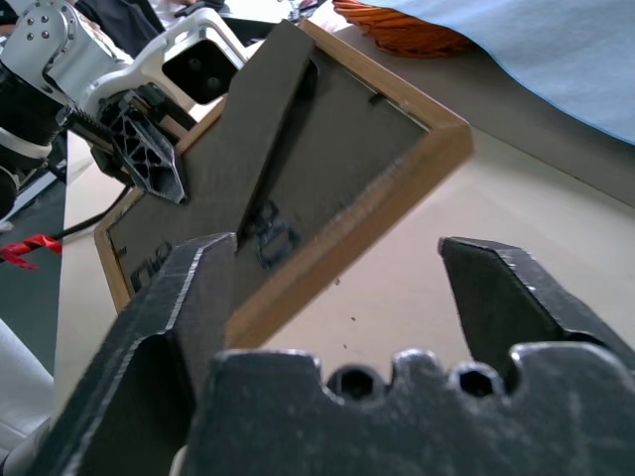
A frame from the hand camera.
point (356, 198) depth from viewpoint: 0.139 m.
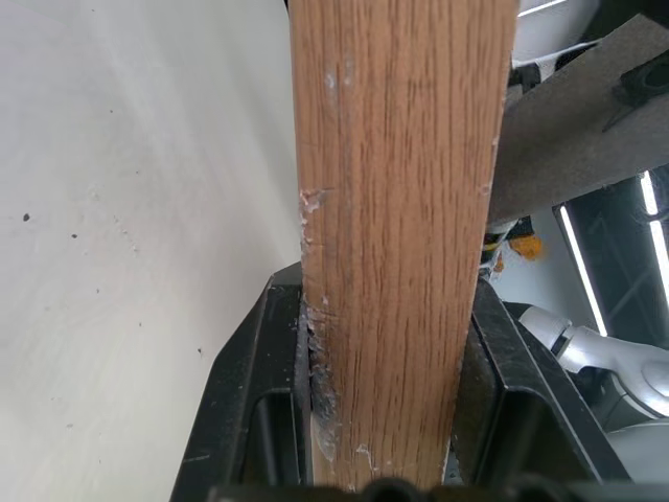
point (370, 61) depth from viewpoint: 0.054 m.
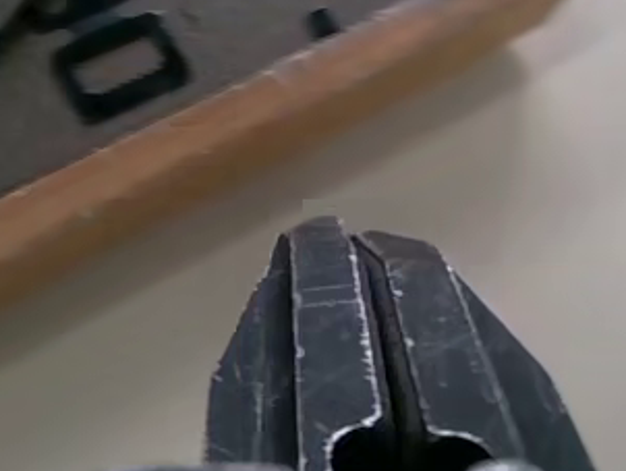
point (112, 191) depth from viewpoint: 0.125 m.
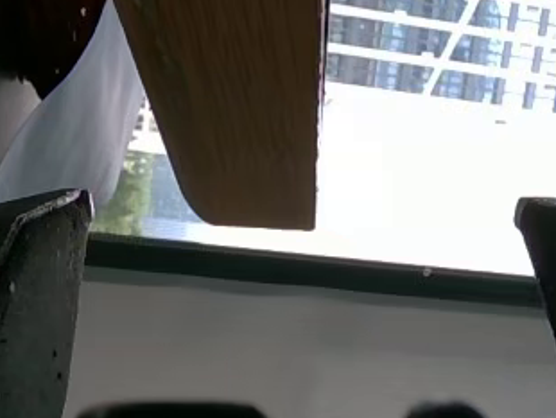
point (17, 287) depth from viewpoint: 0.070 m.
